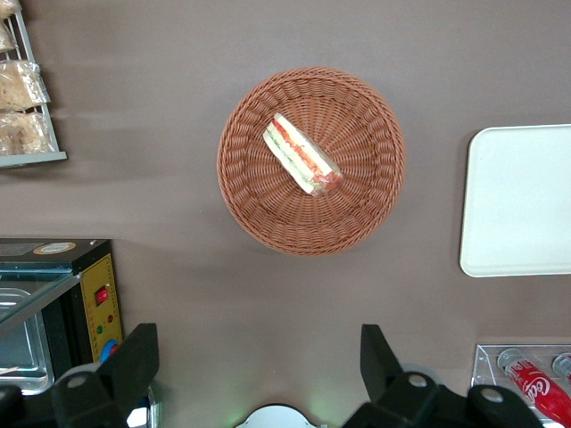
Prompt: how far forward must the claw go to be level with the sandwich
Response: 34.6 centimetres

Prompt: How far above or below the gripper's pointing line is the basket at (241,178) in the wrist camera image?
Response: Up: 4.9 centimetres

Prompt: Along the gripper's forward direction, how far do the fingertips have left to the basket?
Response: 43.2 centimetres

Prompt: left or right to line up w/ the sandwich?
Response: Right

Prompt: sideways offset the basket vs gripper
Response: Left: 6.3 centimetres

